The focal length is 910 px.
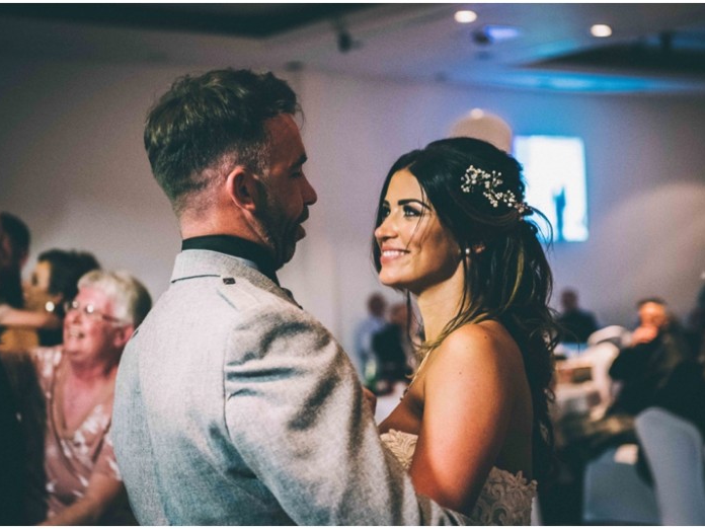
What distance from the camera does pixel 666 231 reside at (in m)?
11.9

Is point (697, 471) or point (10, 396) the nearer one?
point (10, 396)

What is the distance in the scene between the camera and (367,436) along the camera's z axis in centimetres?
124

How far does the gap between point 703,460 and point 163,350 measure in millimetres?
3943

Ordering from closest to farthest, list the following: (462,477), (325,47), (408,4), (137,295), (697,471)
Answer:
(462,477), (137,295), (697,471), (408,4), (325,47)

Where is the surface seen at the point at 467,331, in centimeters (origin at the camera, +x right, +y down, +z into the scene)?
(20, 12, 163)

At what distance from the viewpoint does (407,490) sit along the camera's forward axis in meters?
1.26

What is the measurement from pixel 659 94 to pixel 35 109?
767 cm

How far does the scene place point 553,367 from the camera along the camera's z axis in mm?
1907

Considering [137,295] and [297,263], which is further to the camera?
[297,263]

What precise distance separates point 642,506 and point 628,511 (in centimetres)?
9

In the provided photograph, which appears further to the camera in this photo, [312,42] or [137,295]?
[312,42]

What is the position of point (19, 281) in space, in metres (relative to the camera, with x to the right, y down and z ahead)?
(-1.49, 0.07, 4.07)

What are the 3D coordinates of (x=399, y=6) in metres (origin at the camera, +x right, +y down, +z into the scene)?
(0.35, -1.92, 6.80)

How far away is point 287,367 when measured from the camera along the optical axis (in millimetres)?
1227

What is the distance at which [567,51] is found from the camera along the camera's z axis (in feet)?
28.0

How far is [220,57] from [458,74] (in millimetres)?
2734

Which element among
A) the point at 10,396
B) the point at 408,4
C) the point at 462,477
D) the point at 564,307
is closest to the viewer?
the point at 462,477

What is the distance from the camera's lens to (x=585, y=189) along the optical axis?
36.7 ft

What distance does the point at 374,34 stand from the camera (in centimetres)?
756

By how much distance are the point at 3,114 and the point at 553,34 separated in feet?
16.1

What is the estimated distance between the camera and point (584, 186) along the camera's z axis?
11110 millimetres

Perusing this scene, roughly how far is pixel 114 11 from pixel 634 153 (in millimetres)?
7122
